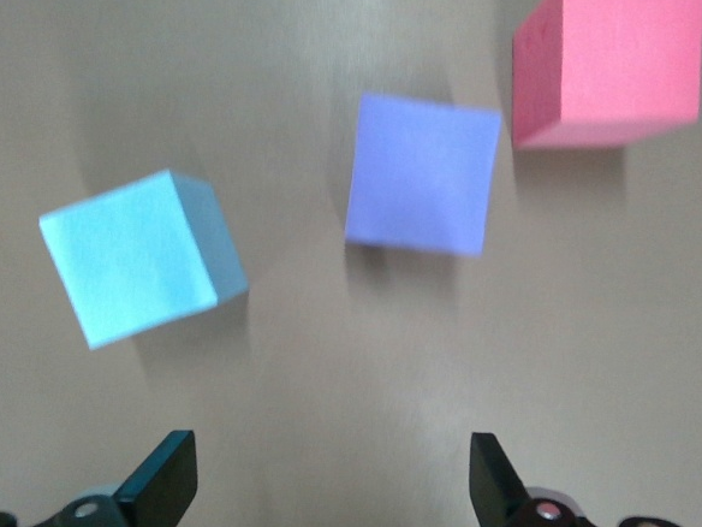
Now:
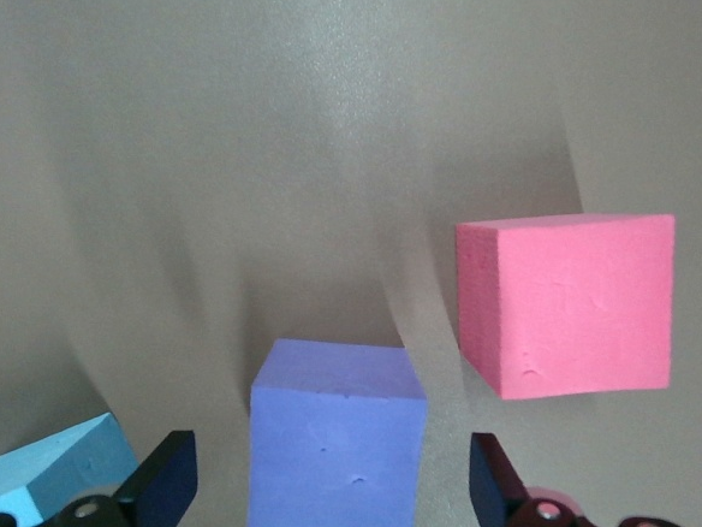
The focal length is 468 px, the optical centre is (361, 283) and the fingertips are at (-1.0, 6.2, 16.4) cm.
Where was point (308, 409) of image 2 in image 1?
[405, 115]
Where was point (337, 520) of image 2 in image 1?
[423, 213]
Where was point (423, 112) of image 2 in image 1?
out of view
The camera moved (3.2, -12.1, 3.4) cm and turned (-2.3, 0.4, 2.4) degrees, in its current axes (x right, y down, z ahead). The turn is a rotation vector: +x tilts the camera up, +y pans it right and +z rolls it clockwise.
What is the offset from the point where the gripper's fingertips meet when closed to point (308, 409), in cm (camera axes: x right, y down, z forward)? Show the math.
Match in image 1: (405, 115)
Lens distortion: small
Corrected for the turn = (405, 115) rotated by (2.3, -0.4, -2.4) degrees = (395, 92)
Disparity in y = 92 - 409 = -317 px
Pixels from centre = 92 - 283 = -191 px
Depth = (focal length * move down - pixels from centre * move ahead) / disparity = (468 * (-12.1) - (-191) * 3.4) / (-317) = (-5662.8 - (-649.4)) / (-317) = -5013.4 / (-317) = 15.8 cm
Right of the camera = (x - centre x) * depth / focal length = (308 - 361) * 15.8 / 468 = -1.8 cm
Down from the camera = (y - centre y) * depth / focal length = (409 - 283) * 15.8 / 468 = 4.3 cm
From the fingertips = (right, down, depth) - fingertips = (-1.8, 4.3, 15.8) - (-1.0, 6.2, 16.4) = (-0.8, -1.9, -0.6) cm
Would closing now pinch that exact spot? no
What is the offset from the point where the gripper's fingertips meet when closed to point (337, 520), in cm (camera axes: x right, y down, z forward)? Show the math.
Match in image 1: (423, 213)
Lens distortion: small
Corrected for the turn = (423, 213) rotated by (2.3, -0.4, -2.4) degrees = (417, 191)
Disparity in y = 191 - 520 = -329 px
Pixels from centre = 191 - 283 = -92 px
Depth = (focal length * move down - pixels from centre * move ahead) / disparity = (468 * (-12.1) - (-92) * 3.4) / (-329) = (-5662.8 - (-312.8)) / (-329) = -5350 / (-329) = 16.3 cm
Right of the camera = (x - centre x) * depth / focal length = (337 - 361) * 16.3 / 468 = -0.8 cm
Down from the camera = (y - centre y) * depth / focal length = (520 - 283) * 16.3 / 468 = 8.3 cm
From the fingertips = (right, down, depth) - fingertips = (-0.8, 8.3, 16.3) - (-1.0, 6.2, 16.4) = (0.2, 2.1, -0.1) cm
Would closing now pinch that exact spot? no
